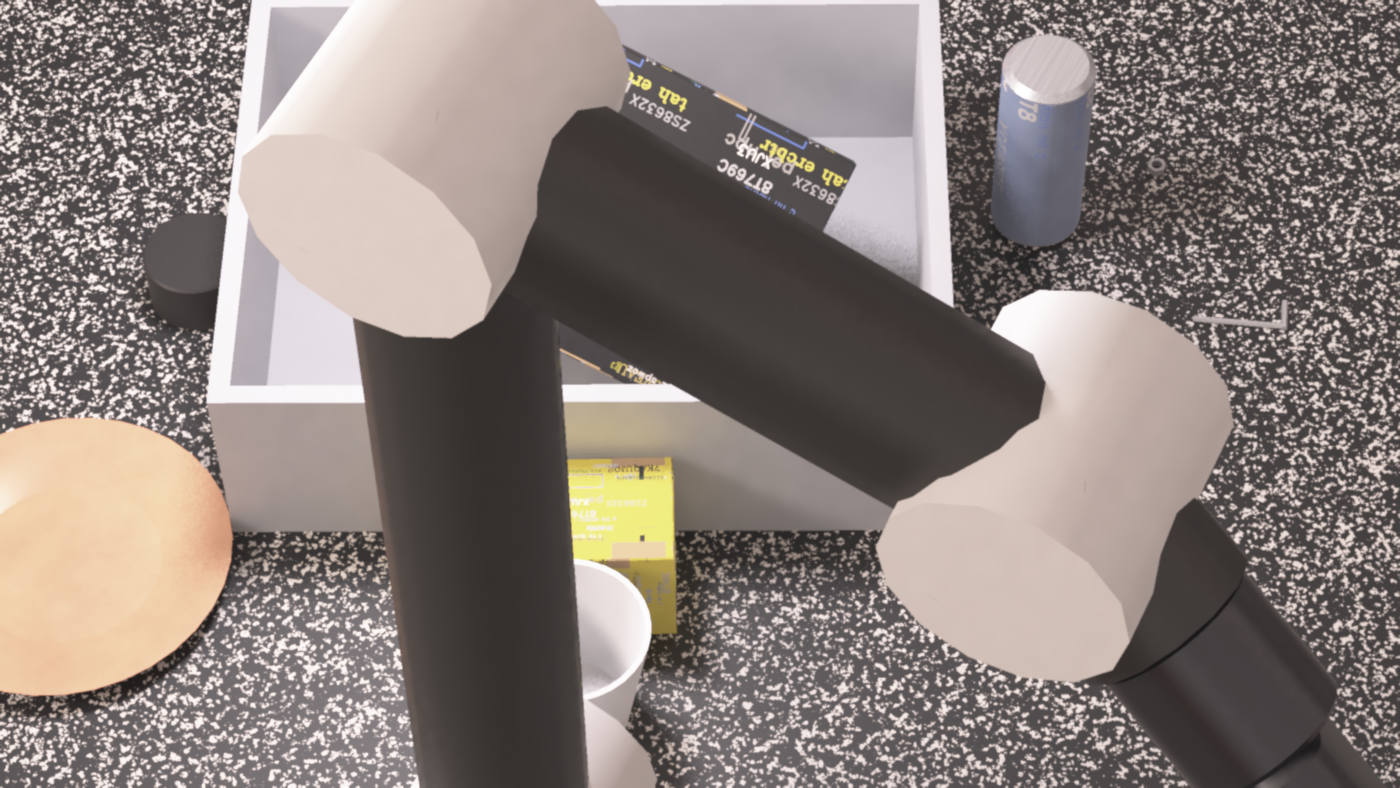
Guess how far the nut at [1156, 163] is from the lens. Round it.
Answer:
Around 213 centimeters.
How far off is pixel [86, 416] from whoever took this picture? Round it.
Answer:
Around 203 centimeters.
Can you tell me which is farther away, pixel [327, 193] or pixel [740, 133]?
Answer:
Pixel [740, 133].
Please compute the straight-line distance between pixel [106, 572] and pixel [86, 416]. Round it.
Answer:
Around 11 centimeters.
